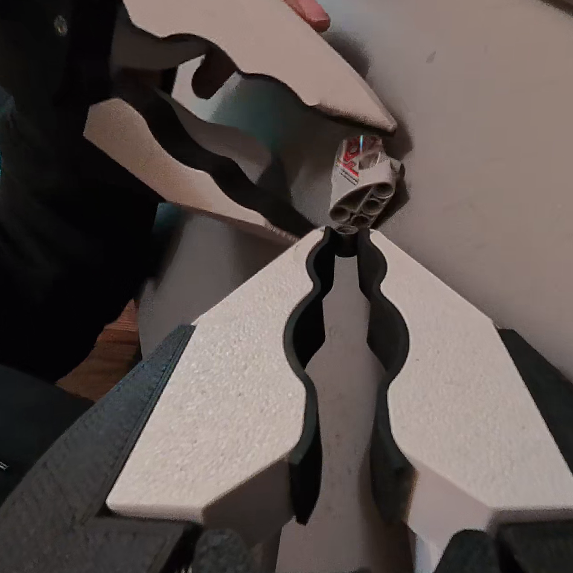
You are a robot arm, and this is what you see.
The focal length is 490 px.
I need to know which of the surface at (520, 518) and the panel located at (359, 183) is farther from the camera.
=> panel located at (359, 183)
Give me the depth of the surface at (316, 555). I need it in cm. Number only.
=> 16.4
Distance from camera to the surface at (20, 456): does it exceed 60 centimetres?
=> no
